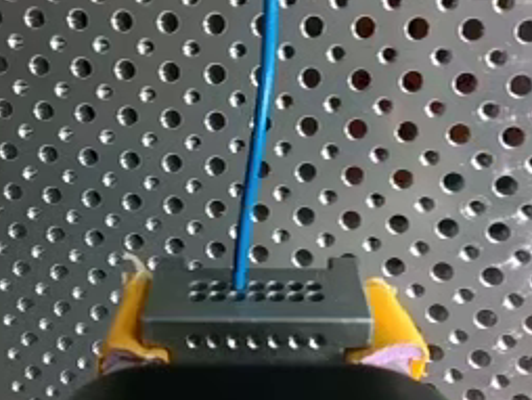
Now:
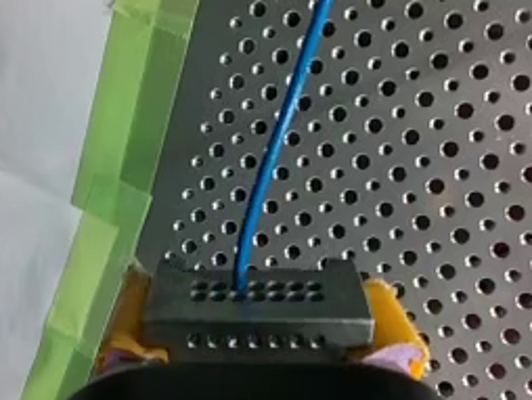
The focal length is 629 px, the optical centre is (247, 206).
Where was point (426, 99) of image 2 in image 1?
out of view
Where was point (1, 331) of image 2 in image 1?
out of view
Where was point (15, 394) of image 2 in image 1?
out of view
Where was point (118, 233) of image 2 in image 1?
out of view
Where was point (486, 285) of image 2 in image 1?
[362, 34]
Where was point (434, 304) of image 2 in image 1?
[308, 80]
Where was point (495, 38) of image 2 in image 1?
out of view
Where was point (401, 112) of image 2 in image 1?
out of view
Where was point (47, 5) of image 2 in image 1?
out of view
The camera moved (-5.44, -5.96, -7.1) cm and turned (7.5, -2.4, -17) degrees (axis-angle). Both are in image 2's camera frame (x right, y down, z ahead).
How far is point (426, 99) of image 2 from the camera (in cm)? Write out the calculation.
In image 1: out of view, so can't triangulate
Depth by eye ≈ 32.6 cm
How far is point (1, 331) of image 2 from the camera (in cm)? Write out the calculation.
In image 1: out of view, so can't triangulate
Depth by eye ≈ 42.9 cm
